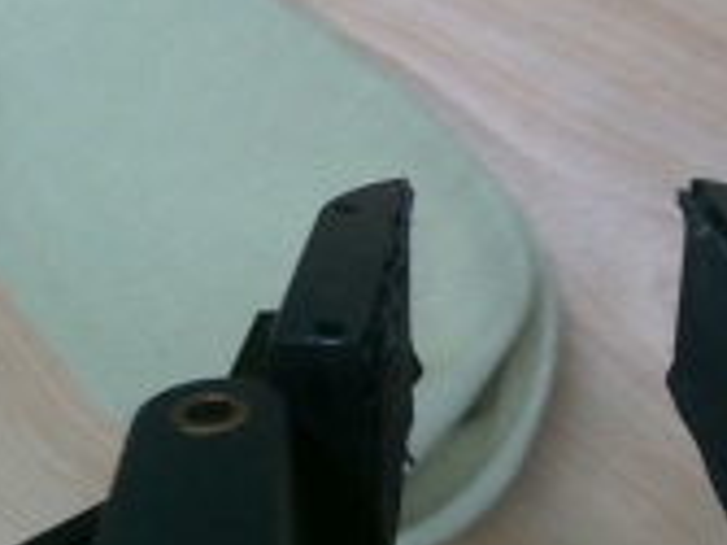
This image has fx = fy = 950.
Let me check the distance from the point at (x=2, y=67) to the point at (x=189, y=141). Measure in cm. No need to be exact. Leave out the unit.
5
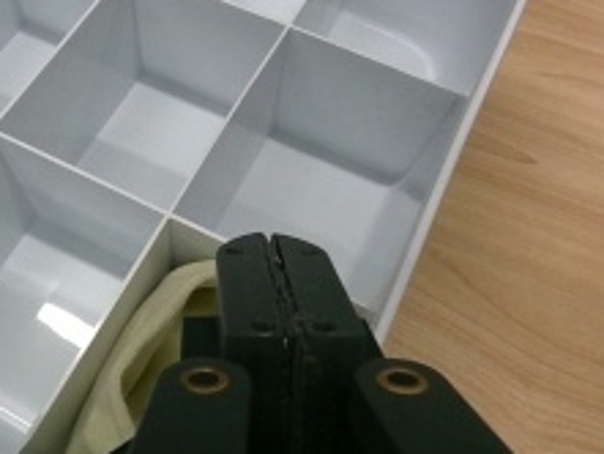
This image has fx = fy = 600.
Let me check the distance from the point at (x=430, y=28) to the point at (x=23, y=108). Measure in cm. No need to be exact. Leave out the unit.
17
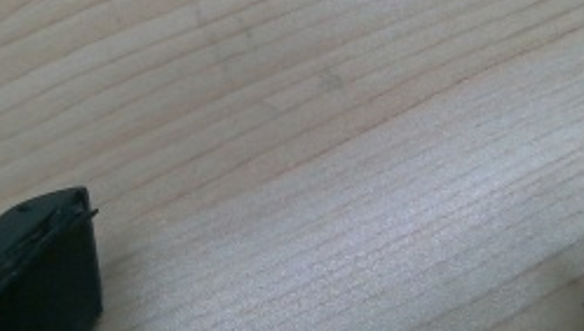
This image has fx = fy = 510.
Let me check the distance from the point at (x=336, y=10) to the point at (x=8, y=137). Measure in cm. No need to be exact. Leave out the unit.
8
